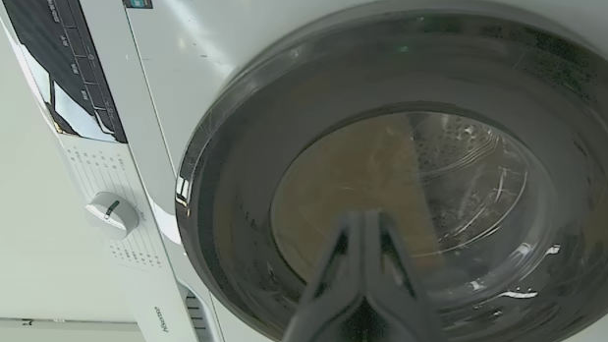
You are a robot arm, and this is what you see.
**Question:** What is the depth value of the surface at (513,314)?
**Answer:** 55.2 centimeters from the camera.

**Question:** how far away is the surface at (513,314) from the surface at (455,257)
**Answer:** Estimated: 9.7 centimeters.

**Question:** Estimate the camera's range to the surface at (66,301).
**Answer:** Its depth is about 158.9 centimeters.

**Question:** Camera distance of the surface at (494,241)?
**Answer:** 56.2 centimeters.

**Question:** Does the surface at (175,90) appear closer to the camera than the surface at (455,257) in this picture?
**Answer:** Yes

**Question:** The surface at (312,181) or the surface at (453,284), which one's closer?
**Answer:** The surface at (312,181) is nearer the lens.

